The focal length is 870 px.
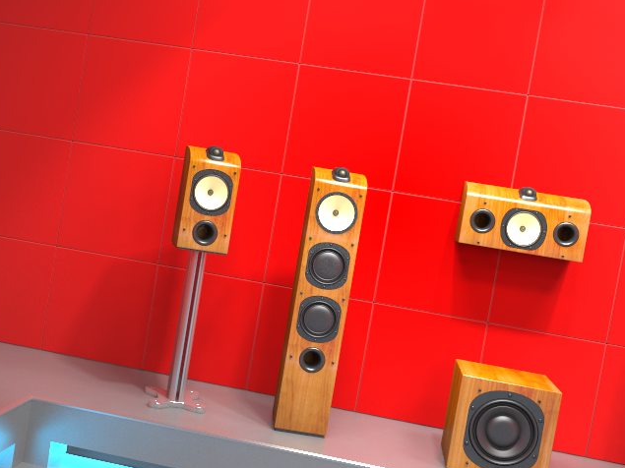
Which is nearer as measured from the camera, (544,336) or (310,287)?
(310,287)

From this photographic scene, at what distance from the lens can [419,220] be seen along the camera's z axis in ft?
12.7

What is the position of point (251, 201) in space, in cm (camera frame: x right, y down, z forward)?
(-28, -15, 394)

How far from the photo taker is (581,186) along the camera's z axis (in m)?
3.82

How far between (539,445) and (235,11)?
2.24m

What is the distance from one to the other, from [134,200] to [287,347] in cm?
112

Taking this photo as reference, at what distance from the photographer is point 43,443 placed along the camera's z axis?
3.24 m

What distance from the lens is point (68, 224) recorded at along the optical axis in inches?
158

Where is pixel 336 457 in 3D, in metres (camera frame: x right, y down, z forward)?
(0.08, 0.81, 3.18)

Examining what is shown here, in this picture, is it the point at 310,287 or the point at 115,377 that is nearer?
the point at 310,287

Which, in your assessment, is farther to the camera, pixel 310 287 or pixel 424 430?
pixel 424 430

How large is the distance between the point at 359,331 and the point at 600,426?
110cm

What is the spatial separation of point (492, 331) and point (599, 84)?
1151mm

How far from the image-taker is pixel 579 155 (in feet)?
12.5

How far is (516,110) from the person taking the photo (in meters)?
3.83

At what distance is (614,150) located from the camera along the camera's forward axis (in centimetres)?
380

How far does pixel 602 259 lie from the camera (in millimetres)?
3816

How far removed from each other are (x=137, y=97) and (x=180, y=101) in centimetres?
21

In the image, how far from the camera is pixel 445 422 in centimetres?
360

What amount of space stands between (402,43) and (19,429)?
88.9 inches

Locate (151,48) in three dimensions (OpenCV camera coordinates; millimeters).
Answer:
(-741, -852, 3967)
